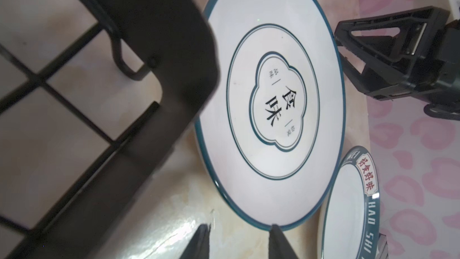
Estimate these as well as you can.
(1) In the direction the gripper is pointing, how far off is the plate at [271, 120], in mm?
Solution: 93
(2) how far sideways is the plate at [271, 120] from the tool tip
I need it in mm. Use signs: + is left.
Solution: -30
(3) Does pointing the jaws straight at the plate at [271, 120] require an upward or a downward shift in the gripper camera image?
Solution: up
